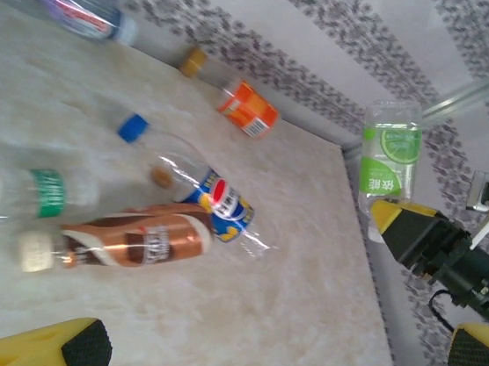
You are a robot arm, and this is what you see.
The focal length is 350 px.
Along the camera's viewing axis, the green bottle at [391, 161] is 35.9 centimeters out.
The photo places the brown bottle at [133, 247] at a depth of 30.5 centimeters.
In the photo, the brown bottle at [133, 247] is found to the left of the gripper.
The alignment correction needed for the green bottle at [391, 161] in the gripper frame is 11.8 centimeters right and 3.7 centimeters down.
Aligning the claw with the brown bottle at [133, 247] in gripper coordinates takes 12.8 centimeters left and 9.0 centimeters down.
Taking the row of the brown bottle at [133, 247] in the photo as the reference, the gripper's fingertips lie below it.
